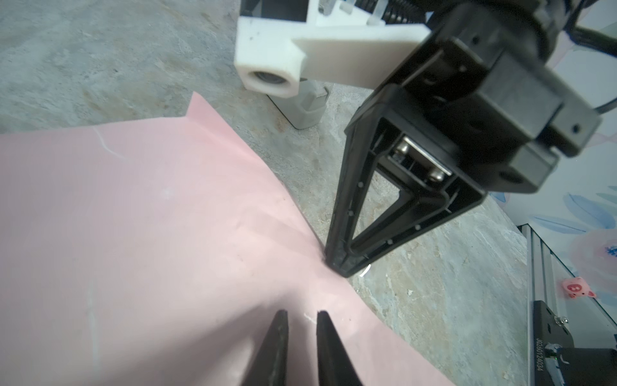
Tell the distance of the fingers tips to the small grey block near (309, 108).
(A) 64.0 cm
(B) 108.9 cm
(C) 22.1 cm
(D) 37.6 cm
(C) 22.1 cm
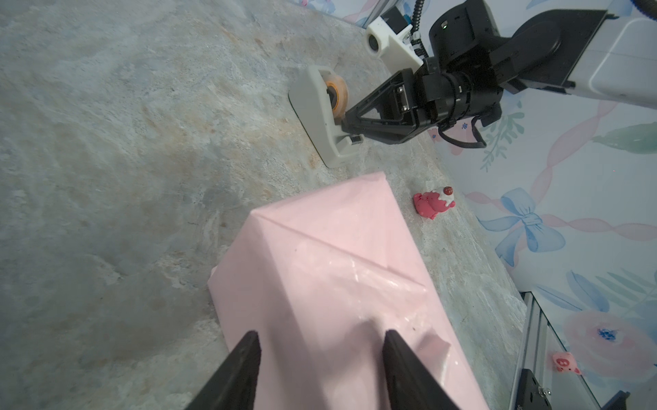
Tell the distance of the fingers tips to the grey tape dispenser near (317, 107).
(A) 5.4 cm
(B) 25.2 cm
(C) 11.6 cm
(B) 25.2 cm
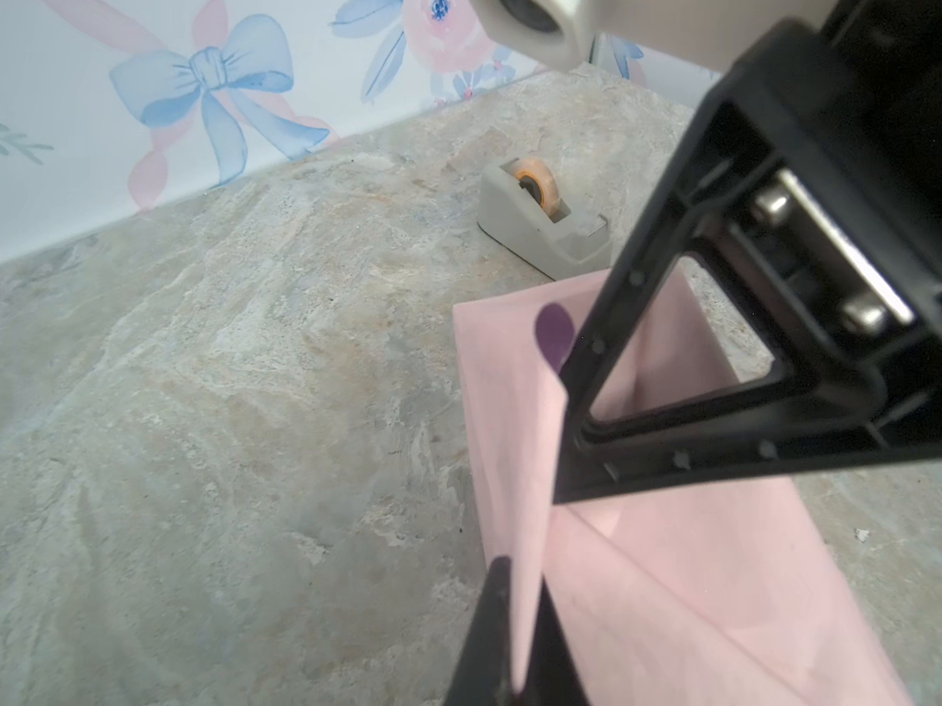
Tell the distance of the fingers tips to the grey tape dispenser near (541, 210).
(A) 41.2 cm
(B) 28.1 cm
(B) 28.1 cm
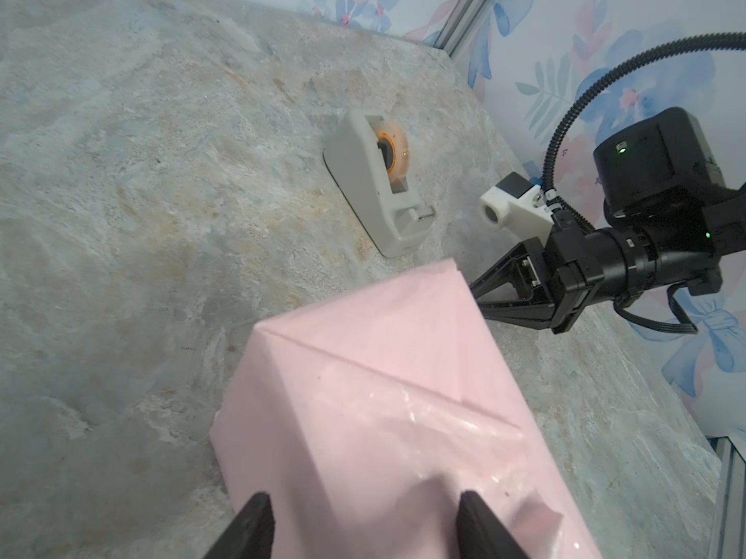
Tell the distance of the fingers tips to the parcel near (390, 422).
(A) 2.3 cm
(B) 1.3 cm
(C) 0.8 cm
(A) 2.3 cm
